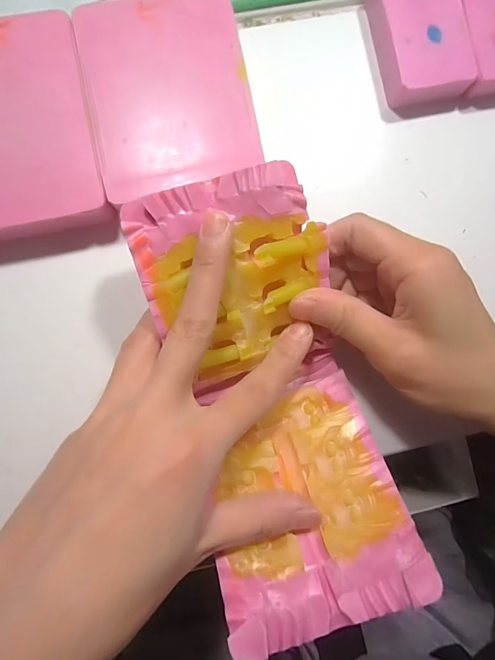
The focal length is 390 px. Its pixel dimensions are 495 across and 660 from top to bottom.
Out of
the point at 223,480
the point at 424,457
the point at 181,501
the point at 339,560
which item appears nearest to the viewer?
the point at 181,501

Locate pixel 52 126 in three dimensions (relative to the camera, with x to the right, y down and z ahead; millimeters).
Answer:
(-93, -98, 183)

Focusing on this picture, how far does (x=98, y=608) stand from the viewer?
118 millimetres

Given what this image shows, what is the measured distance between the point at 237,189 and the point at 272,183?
1.5 centimetres

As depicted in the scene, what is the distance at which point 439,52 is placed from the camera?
20.4 cm

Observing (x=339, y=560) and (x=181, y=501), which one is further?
(x=339, y=560)

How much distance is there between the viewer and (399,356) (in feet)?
0.533

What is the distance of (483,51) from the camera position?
205 mm

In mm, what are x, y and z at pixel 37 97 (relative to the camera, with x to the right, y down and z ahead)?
(-100, -112, 182)

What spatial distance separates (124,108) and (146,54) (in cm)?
3.0

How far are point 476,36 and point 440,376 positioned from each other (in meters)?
0.192

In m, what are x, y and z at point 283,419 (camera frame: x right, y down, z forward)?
(0.018, 0.043, 0.194)

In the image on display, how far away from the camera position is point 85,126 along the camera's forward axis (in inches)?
7.24

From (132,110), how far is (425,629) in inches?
15.40

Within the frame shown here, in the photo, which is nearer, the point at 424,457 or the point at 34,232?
the point at 34,232

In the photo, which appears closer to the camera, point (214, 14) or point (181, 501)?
point (181, 501)

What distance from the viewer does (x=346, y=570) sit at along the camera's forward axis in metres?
0.158

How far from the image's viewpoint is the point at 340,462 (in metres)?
0.177

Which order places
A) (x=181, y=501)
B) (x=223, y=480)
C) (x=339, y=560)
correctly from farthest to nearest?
(x=223, y=480), (x=339, y=560), (x=181, y=501)

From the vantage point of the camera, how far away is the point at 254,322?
18.2cm

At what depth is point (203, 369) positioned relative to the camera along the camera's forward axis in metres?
0.188

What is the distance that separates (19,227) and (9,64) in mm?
78

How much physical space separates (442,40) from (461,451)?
25.0 cm
